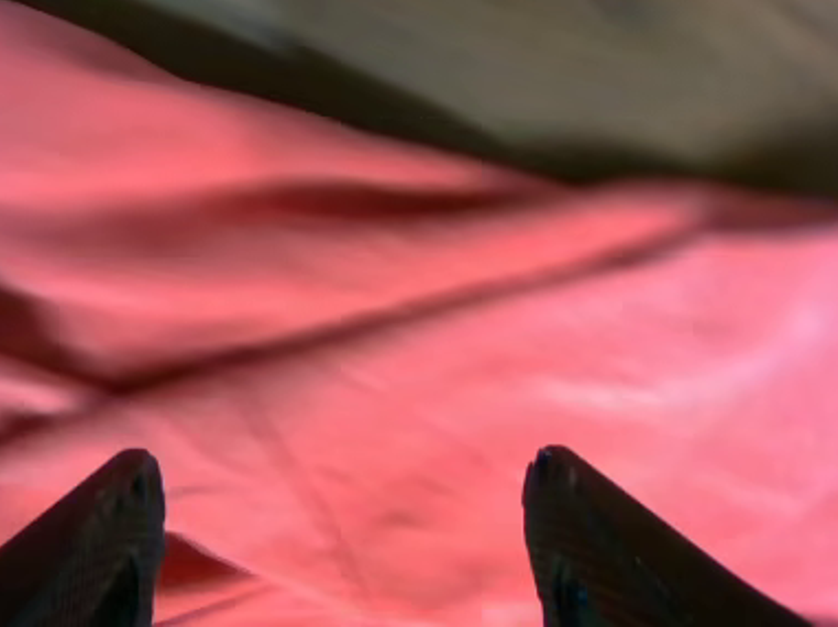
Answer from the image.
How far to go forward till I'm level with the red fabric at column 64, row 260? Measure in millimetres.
82 millimetres from the fingertips.

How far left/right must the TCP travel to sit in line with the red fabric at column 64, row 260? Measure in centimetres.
About 6.8 centimetres to the left.

